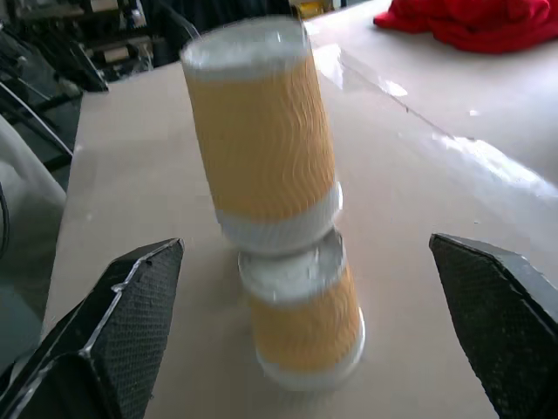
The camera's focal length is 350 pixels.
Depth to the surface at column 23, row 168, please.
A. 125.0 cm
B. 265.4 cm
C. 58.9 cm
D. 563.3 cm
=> C
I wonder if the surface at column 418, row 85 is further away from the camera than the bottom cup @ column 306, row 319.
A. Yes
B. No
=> A
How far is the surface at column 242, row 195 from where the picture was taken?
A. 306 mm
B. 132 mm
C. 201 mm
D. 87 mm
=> B
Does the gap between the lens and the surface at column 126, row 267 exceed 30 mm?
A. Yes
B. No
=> A
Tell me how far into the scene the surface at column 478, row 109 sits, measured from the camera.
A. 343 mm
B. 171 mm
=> A
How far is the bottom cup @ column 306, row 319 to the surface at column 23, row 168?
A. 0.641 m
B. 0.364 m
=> A
